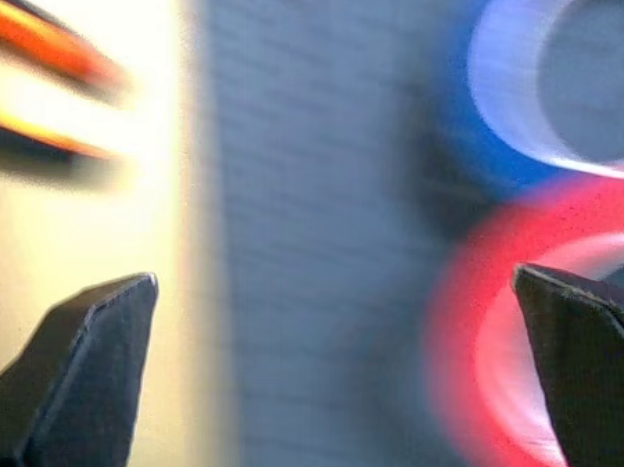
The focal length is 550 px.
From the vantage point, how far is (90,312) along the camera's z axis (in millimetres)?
73

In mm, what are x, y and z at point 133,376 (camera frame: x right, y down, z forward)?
(-29, 23, 88)

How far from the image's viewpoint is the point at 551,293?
0.296ft

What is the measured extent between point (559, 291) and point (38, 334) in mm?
78

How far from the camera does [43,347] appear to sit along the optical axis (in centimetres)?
6.7

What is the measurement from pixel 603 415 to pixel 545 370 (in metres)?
0.017

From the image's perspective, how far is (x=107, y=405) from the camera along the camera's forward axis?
0.075 metres

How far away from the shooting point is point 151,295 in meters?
0.101

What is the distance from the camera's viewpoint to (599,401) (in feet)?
0.249

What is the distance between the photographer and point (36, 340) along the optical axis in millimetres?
69

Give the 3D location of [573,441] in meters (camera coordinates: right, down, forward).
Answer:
(0.039, 0.031, 0.082)

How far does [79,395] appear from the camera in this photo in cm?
6.6
